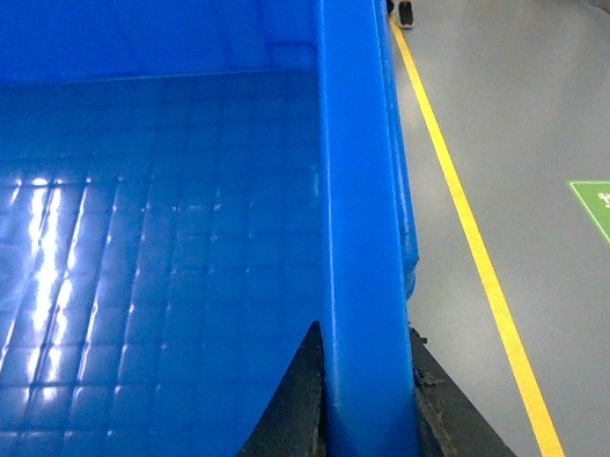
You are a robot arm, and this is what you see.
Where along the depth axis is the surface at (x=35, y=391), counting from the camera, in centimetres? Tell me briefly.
The distance between the lens and the surface at (x=35, y=391) is 24.6 centimetres.

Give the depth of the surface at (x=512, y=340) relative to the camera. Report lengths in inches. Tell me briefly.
The surface at (x=512, y=340) is at a depth of 53.2 inches.

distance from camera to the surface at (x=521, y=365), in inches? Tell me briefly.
The camera sees the surface at (x=521, y=365) at a depth of 50.9 inches.

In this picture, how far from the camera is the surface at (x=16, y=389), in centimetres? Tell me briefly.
Measured from the camera, the surface at (x=16, y=389) is 24.9 centimetres away.

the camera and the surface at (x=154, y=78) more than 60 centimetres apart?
No

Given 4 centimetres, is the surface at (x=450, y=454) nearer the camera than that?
No

